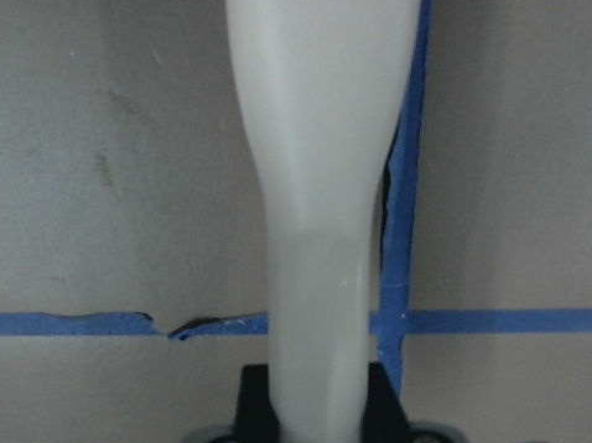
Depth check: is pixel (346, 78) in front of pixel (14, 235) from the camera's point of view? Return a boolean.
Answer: true
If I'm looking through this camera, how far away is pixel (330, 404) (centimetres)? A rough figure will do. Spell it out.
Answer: fourteen centimetres
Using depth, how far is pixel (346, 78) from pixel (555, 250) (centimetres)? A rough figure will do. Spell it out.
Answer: eleven centimetres
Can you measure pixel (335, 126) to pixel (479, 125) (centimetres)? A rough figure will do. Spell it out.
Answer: seven centimetres
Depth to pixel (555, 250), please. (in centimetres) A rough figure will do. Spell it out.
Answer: nineteen centimetres
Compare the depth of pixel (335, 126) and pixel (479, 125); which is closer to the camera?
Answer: pixel (335, 126)
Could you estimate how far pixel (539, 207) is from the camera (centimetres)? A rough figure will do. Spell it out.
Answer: eighteen centimetres
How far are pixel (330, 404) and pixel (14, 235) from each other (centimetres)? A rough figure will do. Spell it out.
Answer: twelve centimetres
